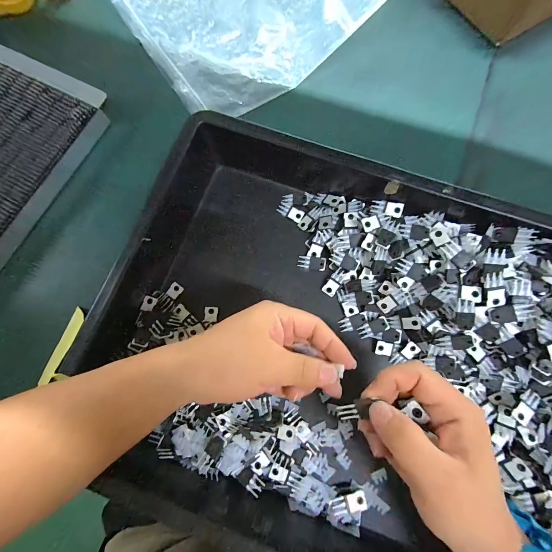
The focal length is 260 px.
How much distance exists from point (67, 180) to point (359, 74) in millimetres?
446

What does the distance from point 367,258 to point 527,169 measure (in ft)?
0.824

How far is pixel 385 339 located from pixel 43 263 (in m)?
0.463

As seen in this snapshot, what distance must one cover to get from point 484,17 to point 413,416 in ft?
1.779

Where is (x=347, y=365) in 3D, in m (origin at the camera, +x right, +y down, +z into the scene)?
(0.057, 0.072, 0.212)

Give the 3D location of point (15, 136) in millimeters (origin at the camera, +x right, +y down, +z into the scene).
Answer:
(-356, -191, 361)

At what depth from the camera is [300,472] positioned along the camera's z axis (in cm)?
27.3

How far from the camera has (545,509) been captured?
244 mm

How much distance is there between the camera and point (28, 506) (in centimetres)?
18.8

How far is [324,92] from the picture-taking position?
1.284 ft

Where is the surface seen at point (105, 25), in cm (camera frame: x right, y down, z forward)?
(-30.0, -44.2, 46.6)

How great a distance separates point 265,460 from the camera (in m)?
0.278

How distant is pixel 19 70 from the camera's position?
37.7 centimetres

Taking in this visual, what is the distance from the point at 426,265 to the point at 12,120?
56.7 centimetres

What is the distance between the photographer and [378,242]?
284mm

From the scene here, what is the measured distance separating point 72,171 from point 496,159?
57.4 cm

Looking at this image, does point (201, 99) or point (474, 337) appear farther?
point (201, 99)

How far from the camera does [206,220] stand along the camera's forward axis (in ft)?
1.095

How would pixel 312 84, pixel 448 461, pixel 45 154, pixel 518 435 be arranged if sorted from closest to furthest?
pixel 448 461
pixel 518 435
pixel 45 154
pixel 312 84

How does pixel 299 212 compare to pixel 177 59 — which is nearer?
pixel 299 212

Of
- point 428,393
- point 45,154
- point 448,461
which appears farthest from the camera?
point 45,154

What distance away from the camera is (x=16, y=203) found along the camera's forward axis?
1.094 ft
